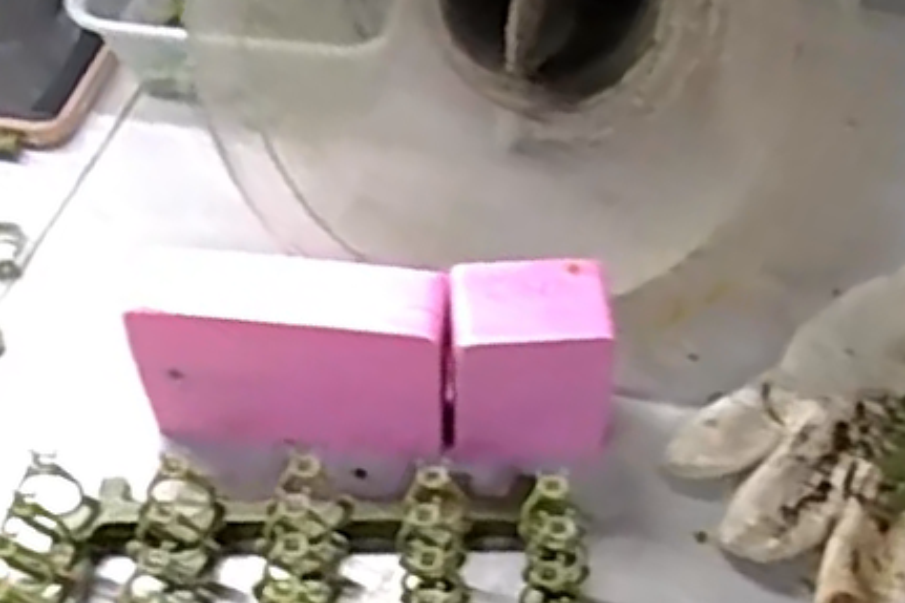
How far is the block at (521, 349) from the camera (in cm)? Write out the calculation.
Edge pixels: (528, 260), (528, 465)
Actual size ≈ 7.4 cm
Size in pixels = 465 − 260 = 205 px
Focal length ≈ 1250 px
Distance from the camera = focal length × actual size ÷ size in pixels = 1250 × 7.4 ÷ 205 = 45.1 cm
